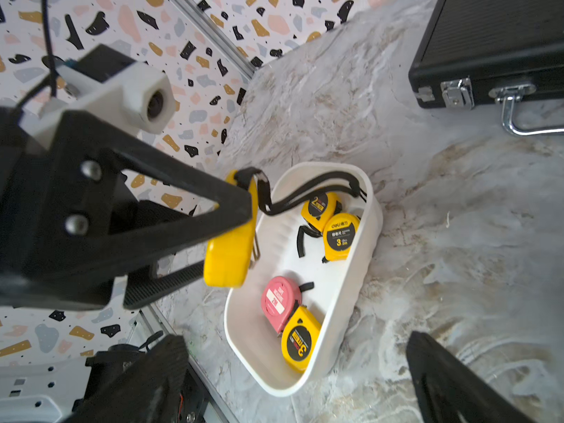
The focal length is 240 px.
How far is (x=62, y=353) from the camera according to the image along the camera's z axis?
23.84 inches

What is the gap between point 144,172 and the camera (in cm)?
11.0

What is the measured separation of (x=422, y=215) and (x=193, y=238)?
25.3 centimetres

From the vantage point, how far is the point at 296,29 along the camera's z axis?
24.38 inches

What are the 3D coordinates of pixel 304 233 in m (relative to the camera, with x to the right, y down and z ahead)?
(0.036, 0.031, 0.373)

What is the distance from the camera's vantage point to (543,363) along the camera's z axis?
0.164 meters

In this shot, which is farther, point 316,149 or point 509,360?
point 316,149

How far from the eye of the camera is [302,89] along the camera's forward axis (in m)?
0.537

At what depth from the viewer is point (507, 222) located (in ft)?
0.673

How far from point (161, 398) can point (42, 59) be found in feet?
2.423

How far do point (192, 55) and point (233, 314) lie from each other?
0.703 meters

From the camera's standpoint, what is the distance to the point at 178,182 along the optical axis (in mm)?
108

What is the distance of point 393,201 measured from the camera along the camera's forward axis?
0.290 meters

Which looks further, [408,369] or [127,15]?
[127,15]

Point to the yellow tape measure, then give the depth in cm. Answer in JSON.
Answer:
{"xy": [225, 264], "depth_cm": 11.7}

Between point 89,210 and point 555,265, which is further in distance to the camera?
point 555,265

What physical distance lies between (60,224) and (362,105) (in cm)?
40.5

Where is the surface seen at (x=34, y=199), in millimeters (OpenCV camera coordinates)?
(-76, -3, 78)
